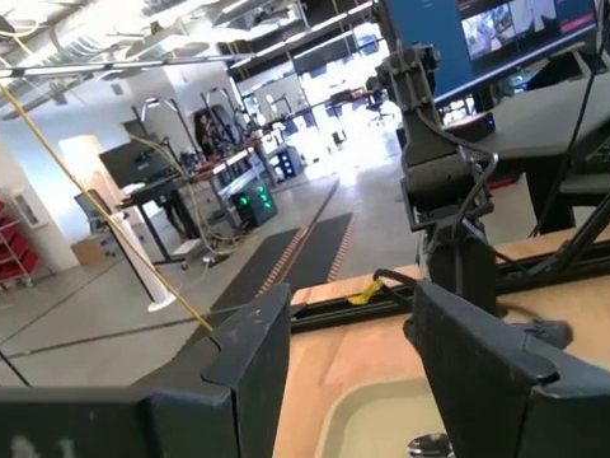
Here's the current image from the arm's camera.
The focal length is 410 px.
The spot at (258, 85) lies at roughly 5.33 m from the camera.
The distance between the lens and the spot at (205, 140) is 5.05 m.
Looking at the spot at (189, 358) and the spot at (59, 190), what sits nearer the lens is the spot at (189, 358).
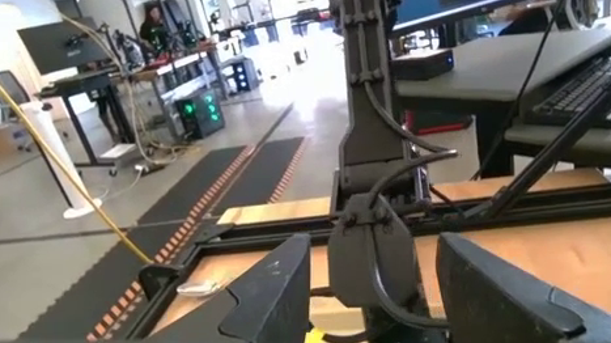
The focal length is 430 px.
The spot at (465, 187) lies at roughly 0.76 m from the camera.
The distance between the lens and the spot at (403, 306) is 0.30 m.
Looking at the spot at (378, 310) and the spot at (247, 4), what sits nearer the lens is the spot at (378, 310).
